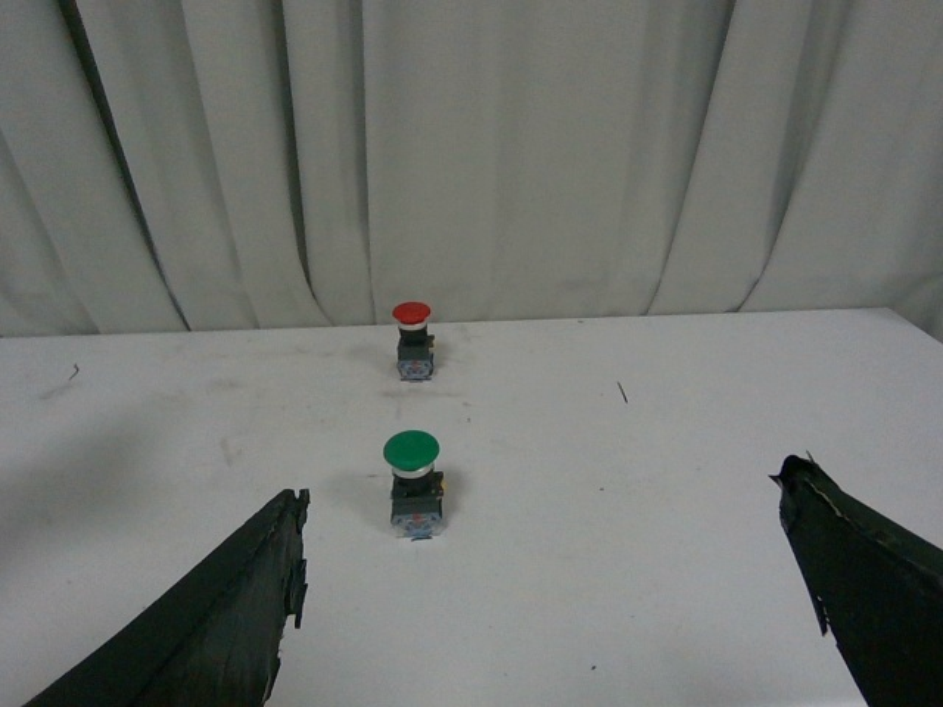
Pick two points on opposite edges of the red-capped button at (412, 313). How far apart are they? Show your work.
Real size ≈ 3.6 cm
Edge pixels: (392, 313), (429, 313)
Size in pixels = 429 - 392 = 37 px
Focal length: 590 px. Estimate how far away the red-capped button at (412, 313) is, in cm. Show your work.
Distance from the camera = focal length · real size / size in pixels = 590 · 3.6 / 37 = 57.4 cm
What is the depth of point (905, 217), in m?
0.653
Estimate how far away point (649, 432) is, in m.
0.534
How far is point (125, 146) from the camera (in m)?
0.567
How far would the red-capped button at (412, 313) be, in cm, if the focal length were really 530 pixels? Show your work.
Distance from the camera = focal length · real size / size in pixels = 530 · 3.6 / 37 = 51.6 cm
